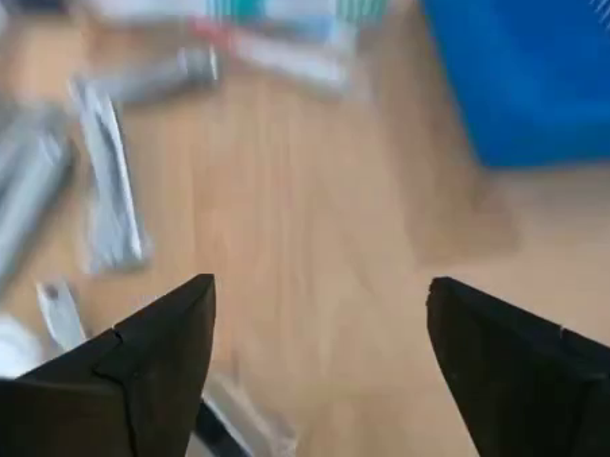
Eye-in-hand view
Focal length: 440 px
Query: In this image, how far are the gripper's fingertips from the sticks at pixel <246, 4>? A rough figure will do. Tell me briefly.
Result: About 18 centimetres from the sticks at pixel <246, 4>.
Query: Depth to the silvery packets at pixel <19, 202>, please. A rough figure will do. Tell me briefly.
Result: It's 20 centimetres away.
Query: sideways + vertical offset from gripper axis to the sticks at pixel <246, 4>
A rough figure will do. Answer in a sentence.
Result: The gripper should go 3 centimetres to the left and 8 centimetres up.
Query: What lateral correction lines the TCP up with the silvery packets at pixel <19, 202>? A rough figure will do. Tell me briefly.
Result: About 13 centimetres to the left, I think.
